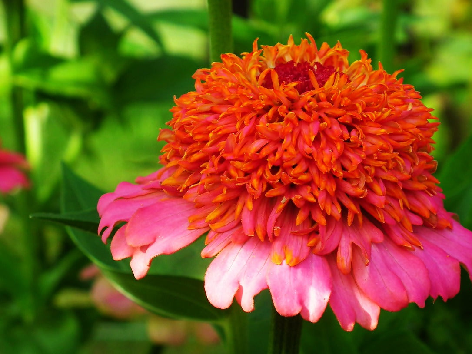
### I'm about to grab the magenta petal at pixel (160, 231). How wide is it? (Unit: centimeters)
About 1.0 centimetres

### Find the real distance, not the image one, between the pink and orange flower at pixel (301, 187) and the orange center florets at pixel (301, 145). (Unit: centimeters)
About 0.7 centimetres

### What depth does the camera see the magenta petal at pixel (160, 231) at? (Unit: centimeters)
About 16.4 centimetres

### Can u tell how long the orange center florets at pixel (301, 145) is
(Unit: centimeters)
About 4.9 centimetres

